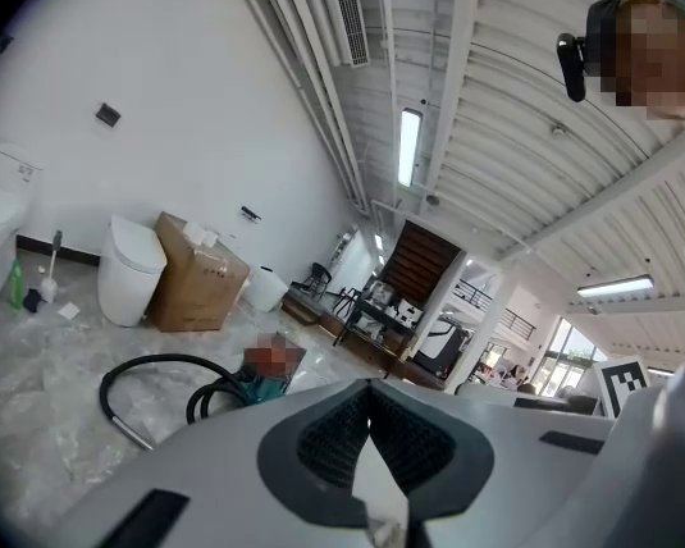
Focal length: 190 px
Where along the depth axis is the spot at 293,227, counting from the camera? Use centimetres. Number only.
313
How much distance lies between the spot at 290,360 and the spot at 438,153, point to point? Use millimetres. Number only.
2423
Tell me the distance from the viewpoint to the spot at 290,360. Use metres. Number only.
1.06
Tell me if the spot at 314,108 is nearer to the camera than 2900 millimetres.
yes
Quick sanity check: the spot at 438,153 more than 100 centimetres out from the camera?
yes
